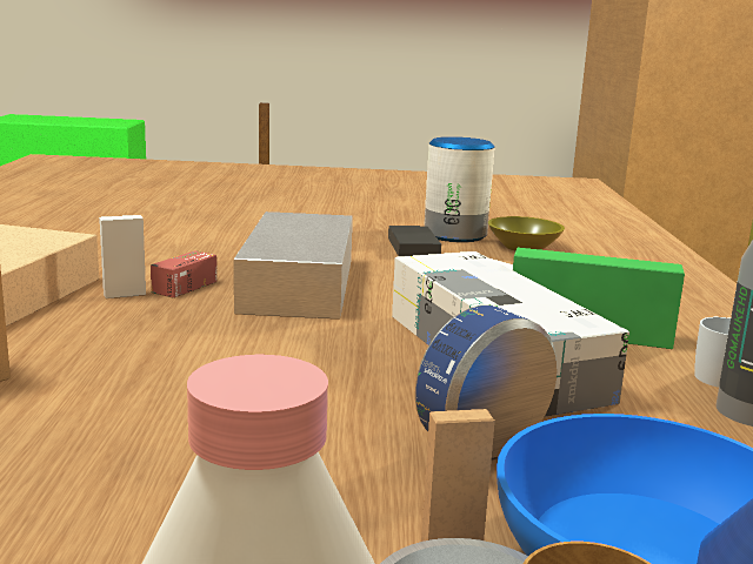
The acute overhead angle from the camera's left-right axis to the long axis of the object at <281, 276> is 89 degrees.
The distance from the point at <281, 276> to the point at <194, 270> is 104 millimetres.
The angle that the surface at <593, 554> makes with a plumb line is 0 degrees.
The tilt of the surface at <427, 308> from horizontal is 90 degrees.
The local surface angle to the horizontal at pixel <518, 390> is 90 degrees.
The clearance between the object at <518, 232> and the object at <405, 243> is 63 millimetres.
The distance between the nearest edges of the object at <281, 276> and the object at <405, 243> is 54 millimetres.
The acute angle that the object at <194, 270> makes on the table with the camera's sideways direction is 61 degrees.
